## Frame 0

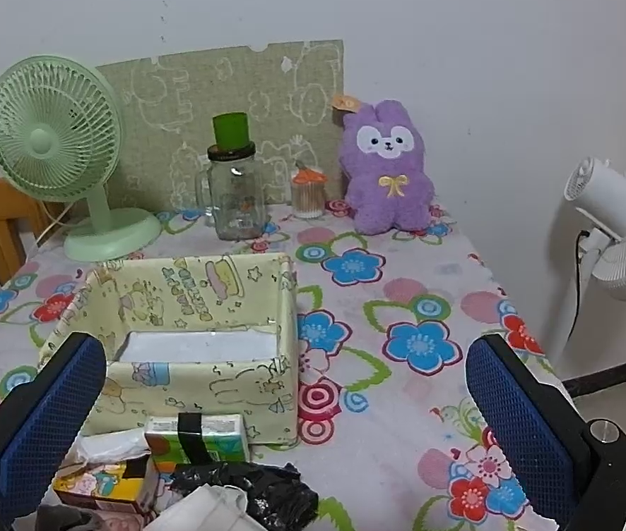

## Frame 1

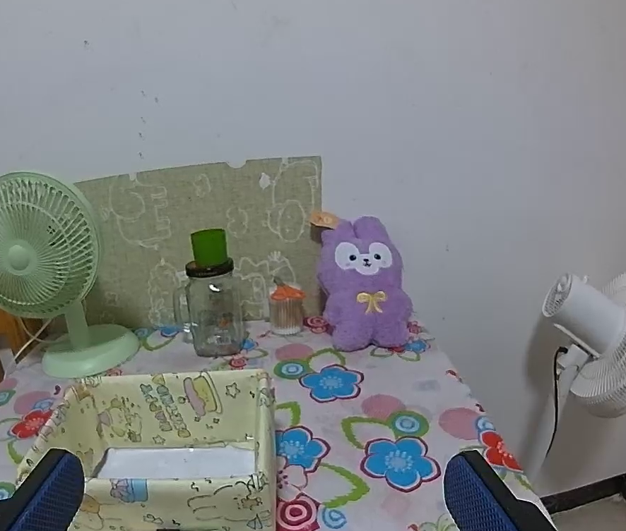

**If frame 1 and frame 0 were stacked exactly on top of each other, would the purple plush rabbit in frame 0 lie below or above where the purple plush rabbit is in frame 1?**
Above

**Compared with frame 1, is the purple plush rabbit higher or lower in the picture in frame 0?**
Higher

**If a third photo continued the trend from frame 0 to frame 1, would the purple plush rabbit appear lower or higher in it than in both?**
Lower

